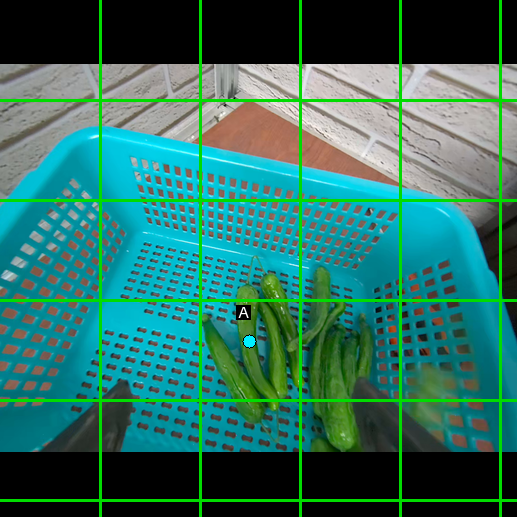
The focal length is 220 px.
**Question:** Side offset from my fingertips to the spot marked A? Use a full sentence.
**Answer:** Laterally, the spot marked A lies away from the gripper tips by 0.4 centimeters right.

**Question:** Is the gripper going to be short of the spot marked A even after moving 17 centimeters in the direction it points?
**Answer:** no

